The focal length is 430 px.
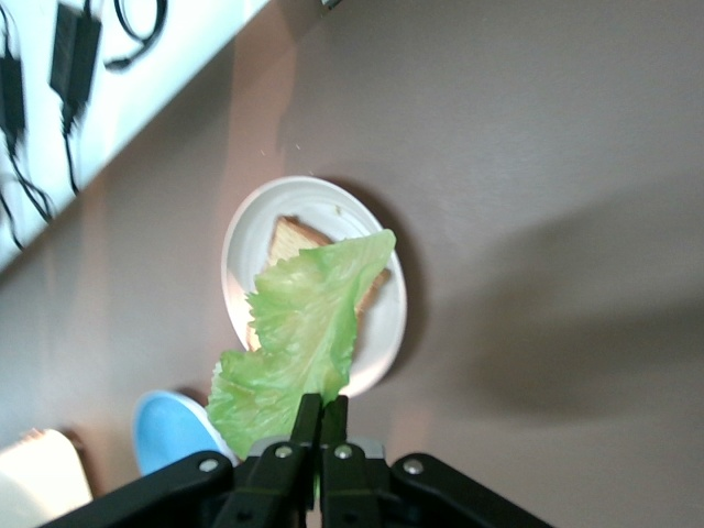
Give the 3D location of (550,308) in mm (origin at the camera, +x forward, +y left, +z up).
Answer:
(296, -136, -30)

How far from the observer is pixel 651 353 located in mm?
268

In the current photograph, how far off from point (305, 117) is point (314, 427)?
0.997 ft

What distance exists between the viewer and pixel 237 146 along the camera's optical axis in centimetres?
42.4

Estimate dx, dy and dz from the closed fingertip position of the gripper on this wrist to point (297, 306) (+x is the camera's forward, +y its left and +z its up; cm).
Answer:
(0.8, 1.2, 4.3)

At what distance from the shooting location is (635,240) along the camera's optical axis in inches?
10.34

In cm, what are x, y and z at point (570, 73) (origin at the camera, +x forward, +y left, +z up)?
(26.6, -13.6, 12.2)

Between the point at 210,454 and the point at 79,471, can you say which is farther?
the point at 79,471

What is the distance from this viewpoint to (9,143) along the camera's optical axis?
0.67 metres

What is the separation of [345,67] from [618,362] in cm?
29.8

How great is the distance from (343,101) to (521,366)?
25.2cm

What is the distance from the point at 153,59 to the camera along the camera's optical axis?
18.61 inches

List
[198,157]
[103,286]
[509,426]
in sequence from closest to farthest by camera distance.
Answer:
[509,426]
[198,157]
[103,286]

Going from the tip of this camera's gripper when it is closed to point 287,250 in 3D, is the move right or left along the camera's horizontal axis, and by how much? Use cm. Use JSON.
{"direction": "left", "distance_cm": 4.8}

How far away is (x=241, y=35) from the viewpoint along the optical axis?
0.40 m

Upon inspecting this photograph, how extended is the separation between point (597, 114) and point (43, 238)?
771mm

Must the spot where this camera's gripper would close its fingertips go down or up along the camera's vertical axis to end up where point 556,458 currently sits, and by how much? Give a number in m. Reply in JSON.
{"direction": "down", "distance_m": 0.082}

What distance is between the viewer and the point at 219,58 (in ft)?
1.37

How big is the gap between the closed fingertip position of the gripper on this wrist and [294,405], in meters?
0.01

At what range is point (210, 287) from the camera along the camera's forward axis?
0.48 meters

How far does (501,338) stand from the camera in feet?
1.04

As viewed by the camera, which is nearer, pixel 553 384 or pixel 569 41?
pixel 569 41

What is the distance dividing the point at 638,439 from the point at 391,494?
255mm

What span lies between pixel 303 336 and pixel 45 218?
68.7 centimetres

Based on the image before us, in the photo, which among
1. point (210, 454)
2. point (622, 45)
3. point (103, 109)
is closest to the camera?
point (210, 454)

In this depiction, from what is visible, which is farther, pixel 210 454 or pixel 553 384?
pixel 553 384

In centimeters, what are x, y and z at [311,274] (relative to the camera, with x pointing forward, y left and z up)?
(17.3, 1.7, -0.4)
